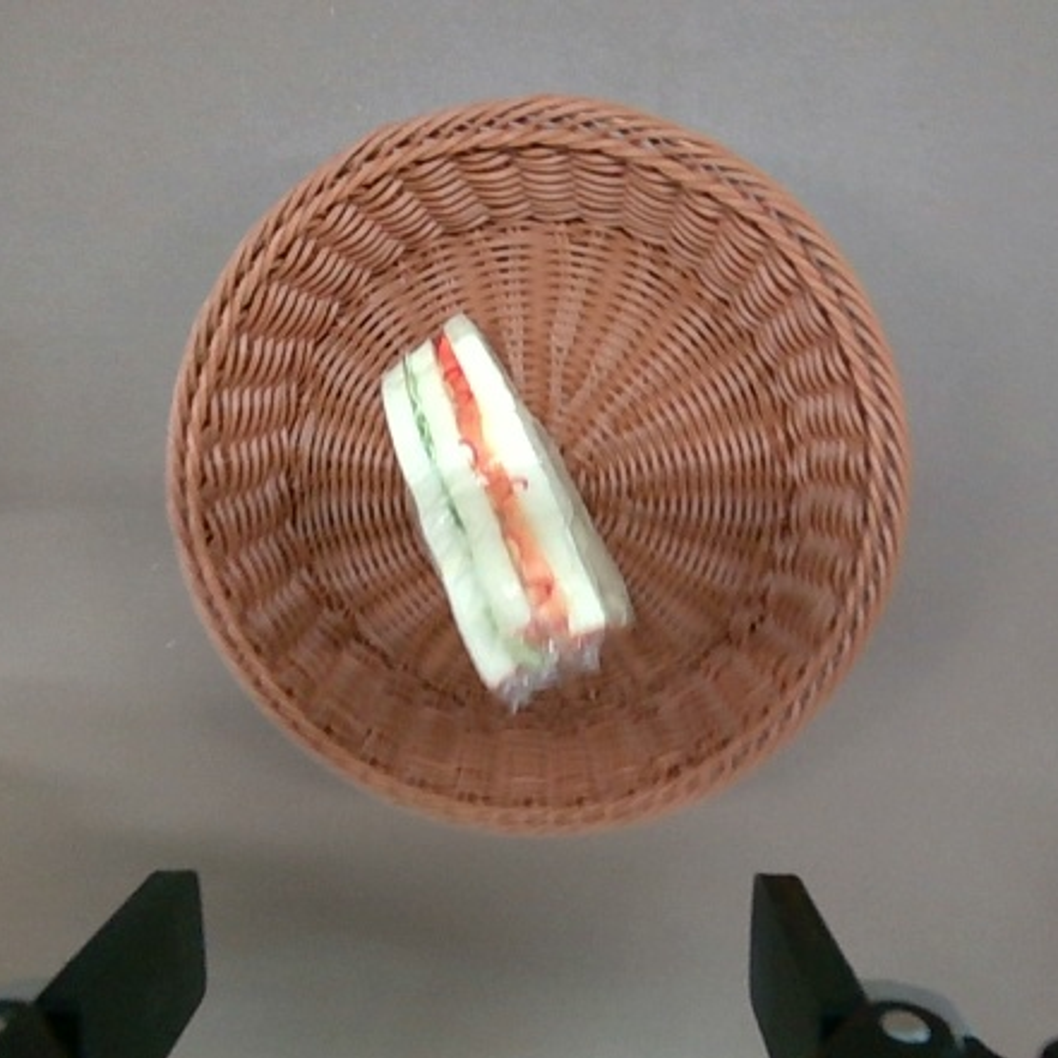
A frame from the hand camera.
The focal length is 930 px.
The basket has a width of 28.6 cm.
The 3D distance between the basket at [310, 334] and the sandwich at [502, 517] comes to 13.1 cm.
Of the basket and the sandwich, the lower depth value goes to the sandwich.
